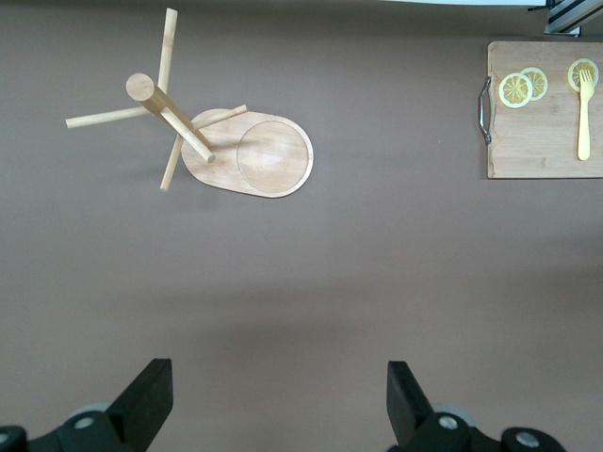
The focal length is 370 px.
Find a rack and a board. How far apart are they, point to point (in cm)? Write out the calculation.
Rack: at (251, 155), depth ≈ 61.0 cm
Board: at (543, 132), depth ≈ 65.0 cm
Offset across the image ≈ 52.1 cm
Depth offset = 65.0 - 61.0 = 4.0 cm
Distance = sqrt(offset across the image^2 + depth offset^2) = sqrt(52.1^2 + 4.0^2) = 52.3 cm
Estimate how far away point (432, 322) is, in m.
0.661
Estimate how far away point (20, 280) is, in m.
0.595
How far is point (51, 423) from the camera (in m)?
0.611
